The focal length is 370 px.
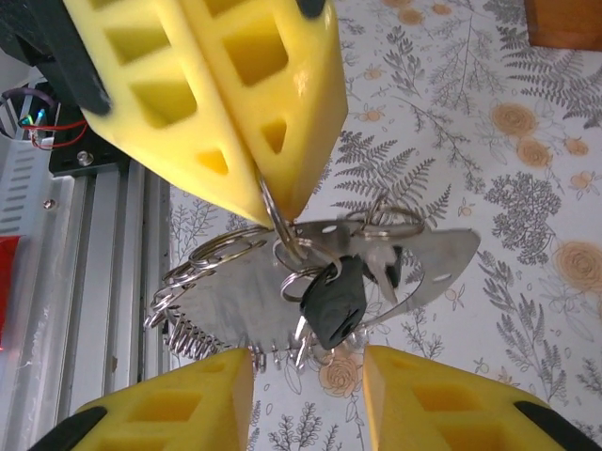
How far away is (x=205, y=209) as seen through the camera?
0.309 meters

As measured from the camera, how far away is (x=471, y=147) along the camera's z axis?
32.6 cm

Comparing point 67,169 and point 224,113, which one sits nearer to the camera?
point 224,113

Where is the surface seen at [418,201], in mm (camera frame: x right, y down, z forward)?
(94, -20, 303)

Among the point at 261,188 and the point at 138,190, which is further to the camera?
the point at 138,190

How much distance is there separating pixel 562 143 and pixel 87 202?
0.422 meters

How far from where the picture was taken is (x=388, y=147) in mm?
331

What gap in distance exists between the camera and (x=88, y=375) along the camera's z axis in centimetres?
25.1

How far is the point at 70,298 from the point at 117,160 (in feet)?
0.409

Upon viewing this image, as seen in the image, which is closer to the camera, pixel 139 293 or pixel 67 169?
pixel 139 293

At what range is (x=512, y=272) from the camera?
0.271m

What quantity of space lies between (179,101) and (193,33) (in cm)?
1.3

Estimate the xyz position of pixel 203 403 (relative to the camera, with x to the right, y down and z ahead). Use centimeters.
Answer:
(-1.8, 3.2, 6.6)

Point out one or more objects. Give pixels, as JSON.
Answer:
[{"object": "coiled spring", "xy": [188, 334]}, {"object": "thin keyring", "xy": [273, 212]}, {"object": "flat metal tag", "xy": [440, 265]}]

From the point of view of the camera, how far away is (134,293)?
0.280 m

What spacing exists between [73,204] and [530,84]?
17.50 inches

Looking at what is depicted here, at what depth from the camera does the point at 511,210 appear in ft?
0.968

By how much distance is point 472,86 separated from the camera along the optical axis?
36.2cm
